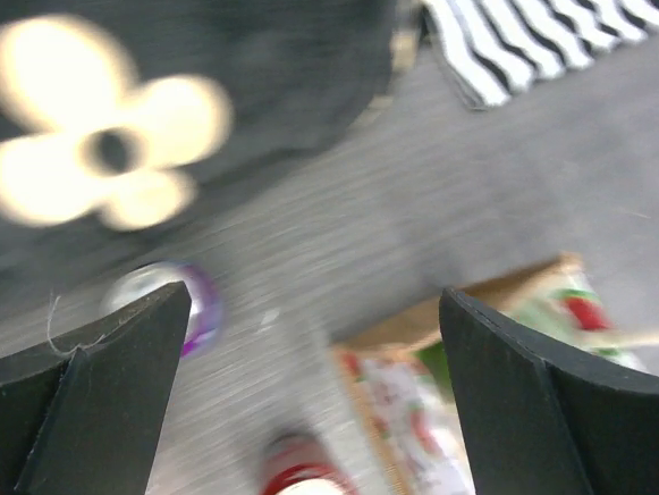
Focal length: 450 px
Prompt: Which is farther away in this picture, the surface at [57, 307] or the surface at [498, 76]?
Response: the surface at [498, 76]

Prompt: please estimate depth for the surface at [400, 42]
Response: 34.7 centimeters

Prompt: depth of the surface at [382, 139]
Response: 43.6 centimeters

